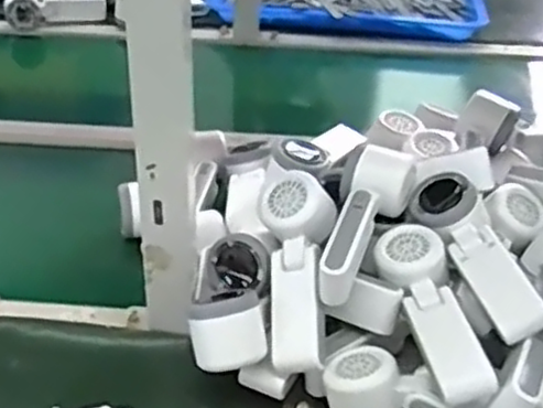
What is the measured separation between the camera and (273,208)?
63.5cm

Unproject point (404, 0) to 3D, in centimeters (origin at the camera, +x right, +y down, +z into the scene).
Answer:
(22.7, -34.7, 129.1)

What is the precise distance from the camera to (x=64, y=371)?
62.1 centimetres

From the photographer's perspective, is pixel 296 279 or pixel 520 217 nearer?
pixel 296 279

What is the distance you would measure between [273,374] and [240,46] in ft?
2.507

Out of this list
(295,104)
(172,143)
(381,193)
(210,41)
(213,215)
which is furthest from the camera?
(295,104)

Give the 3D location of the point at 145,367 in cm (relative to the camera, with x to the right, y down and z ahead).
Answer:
(-10.7, 13.9, 63.1)

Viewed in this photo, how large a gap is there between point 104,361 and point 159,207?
147 mm

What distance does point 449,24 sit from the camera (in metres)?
1.260

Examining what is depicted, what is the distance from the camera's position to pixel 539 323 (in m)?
0.568

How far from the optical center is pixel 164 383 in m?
0.624

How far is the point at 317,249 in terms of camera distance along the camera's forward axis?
0.614 meters

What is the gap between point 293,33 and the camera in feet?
4.135

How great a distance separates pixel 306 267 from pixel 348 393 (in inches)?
4.06

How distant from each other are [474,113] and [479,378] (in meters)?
0.353

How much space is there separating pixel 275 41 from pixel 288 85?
100 millimetres

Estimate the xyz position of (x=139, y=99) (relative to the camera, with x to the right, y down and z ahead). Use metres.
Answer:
(-0.095, -0.075, 0.533)

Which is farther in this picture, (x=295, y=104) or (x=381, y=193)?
(x=295, y=104)

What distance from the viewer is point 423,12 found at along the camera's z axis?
128.5cm

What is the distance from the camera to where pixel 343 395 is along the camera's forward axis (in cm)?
58.2

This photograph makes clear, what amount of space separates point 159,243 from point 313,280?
0.426 ft

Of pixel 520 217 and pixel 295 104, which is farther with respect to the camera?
pixel 295 104

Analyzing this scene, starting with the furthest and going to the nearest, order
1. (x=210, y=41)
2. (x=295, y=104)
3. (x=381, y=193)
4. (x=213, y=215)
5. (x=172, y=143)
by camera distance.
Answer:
(x=295, y=104) → (x=210, y=41) → (x=213, y=215) → (x=381, y=193) → (x=172, y=143)
